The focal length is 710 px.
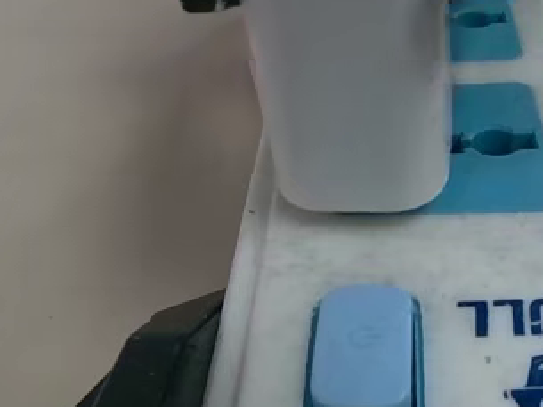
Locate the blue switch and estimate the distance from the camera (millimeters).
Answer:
[365, 359], 73 millimeters

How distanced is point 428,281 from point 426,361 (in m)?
0.012

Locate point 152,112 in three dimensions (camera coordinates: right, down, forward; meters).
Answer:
(-0.029, -0.022, 0.180)

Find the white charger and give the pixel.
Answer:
(337, 29)

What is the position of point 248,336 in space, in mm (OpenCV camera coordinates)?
(-3, 15, 81)

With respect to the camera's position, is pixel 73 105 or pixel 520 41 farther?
pixel 73 105

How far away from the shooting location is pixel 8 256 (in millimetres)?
148

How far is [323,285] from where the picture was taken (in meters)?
0.086

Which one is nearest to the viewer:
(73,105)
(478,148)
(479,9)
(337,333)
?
(337,333)

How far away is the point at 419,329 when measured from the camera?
7.8 cm

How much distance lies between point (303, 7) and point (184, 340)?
0.039m

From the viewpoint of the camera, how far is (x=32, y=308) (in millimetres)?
136

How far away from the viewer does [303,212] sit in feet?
0.320

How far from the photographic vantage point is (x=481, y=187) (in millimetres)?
96

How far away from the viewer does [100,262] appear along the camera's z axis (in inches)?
5.63

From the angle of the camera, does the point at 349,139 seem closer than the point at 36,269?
Yes

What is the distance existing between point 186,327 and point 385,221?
2.9cm

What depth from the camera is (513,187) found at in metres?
0.096

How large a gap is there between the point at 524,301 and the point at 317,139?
0.104 ft
